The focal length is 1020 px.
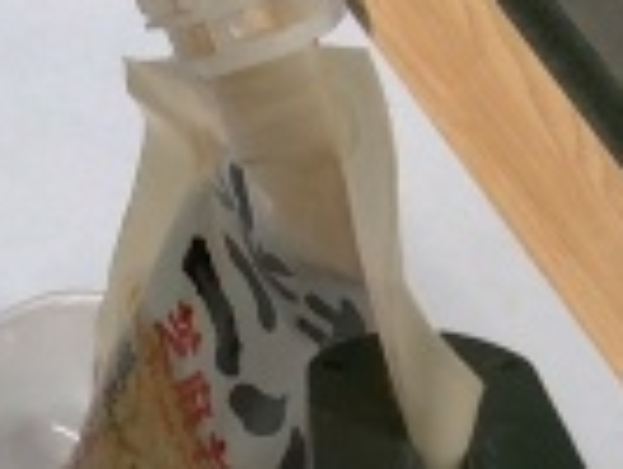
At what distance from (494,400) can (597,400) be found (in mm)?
245

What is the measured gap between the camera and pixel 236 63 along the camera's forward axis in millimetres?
90

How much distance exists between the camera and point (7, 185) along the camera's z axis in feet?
0.885

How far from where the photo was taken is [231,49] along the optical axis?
89 mm

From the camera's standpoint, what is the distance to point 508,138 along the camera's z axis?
15.24 inches

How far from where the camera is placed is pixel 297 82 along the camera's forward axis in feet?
0.299

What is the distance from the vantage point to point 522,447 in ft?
0.275

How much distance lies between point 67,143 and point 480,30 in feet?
0.623

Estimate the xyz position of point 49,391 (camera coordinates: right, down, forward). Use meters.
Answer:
(-0.064, 0.039, 0.247)

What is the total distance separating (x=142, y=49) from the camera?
30.9 cm

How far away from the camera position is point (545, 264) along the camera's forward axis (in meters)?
0.365

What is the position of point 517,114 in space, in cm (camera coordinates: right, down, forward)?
(7.9, -4.5, 39.5)

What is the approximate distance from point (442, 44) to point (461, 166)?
0.071 metres

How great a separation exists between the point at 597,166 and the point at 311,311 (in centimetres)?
31.6

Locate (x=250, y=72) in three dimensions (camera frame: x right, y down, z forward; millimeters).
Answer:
(-5, -14, 92)

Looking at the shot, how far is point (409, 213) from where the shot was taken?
1.064 ft
